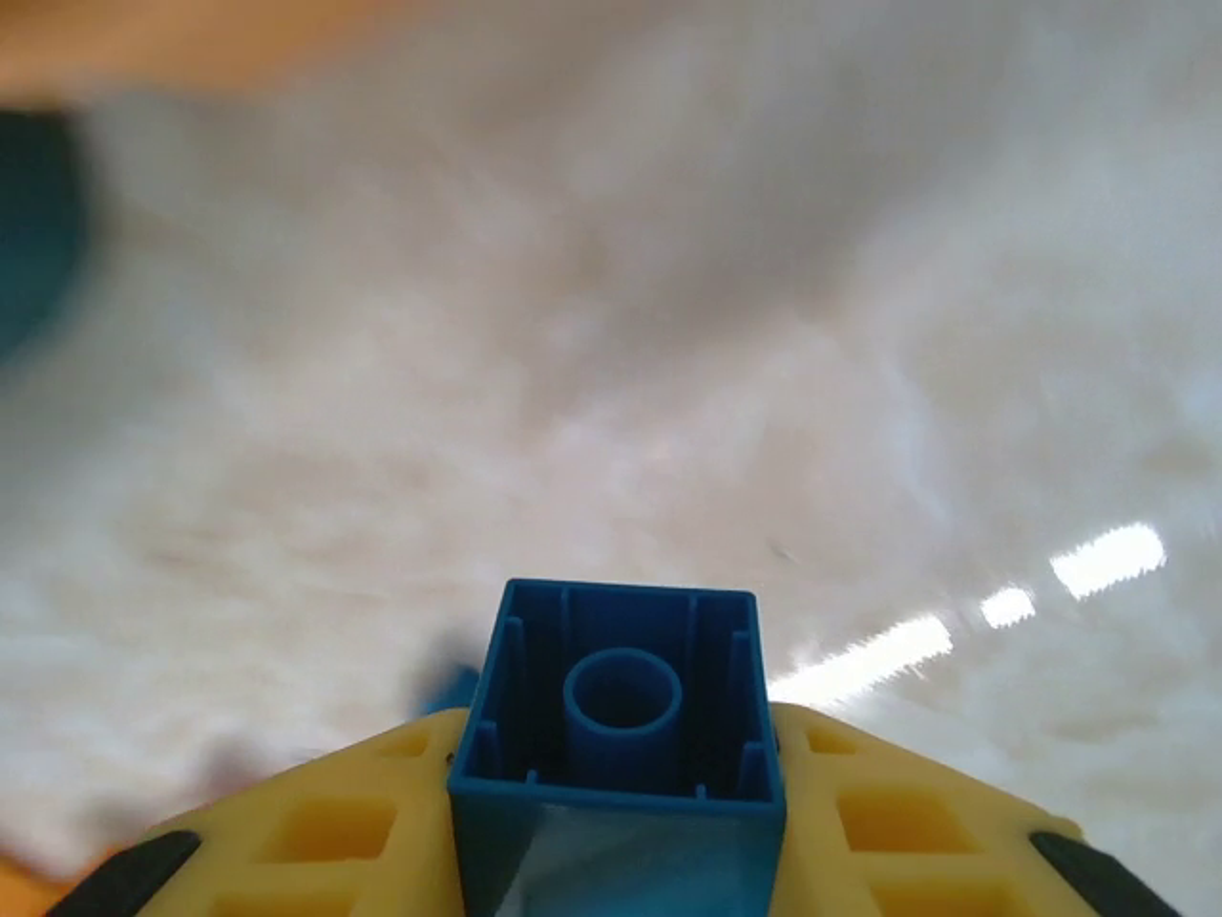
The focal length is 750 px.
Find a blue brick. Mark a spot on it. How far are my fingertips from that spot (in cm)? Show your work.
Where the fingertips would meet: pixel (616, 750), depth ≈ 9.3 cm
Blue brick: pixel (642, 835), depth ≈ 7.3 cm
Forward = object depth − fingertip depth = 7.3 − 9.3 = -2.0 cm
Right of the fingertips ≈ 0.2 cm
Down from the fingertips ≈ 0.1 cm
Straight-line distance = √(forward² + right² + down²) = √((-2.0)² + 0.2² + 0.1²) = 2.0 cm
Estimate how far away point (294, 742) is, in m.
0.222
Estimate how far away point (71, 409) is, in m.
0.207
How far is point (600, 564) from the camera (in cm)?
18.5
